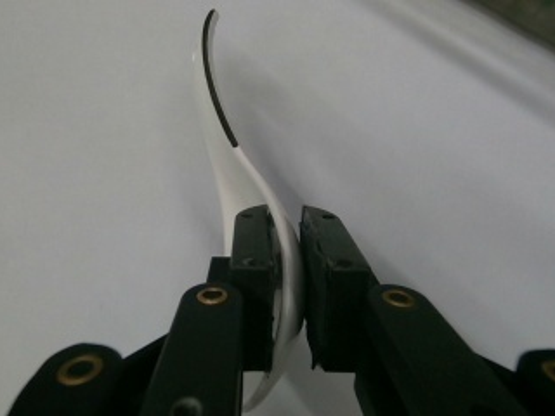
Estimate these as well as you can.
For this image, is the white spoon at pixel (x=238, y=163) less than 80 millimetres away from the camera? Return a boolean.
false
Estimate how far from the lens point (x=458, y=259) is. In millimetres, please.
Looks like 139 millimetres.
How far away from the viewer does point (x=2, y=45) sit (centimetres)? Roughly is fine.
19 centimetres or so.
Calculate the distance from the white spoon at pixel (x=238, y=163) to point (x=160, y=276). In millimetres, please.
Around 52 millimetres, point to point.
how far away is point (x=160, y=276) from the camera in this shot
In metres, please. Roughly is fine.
0.14 metres from the camera.
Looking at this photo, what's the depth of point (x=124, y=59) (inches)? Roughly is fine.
That's 7 inches.
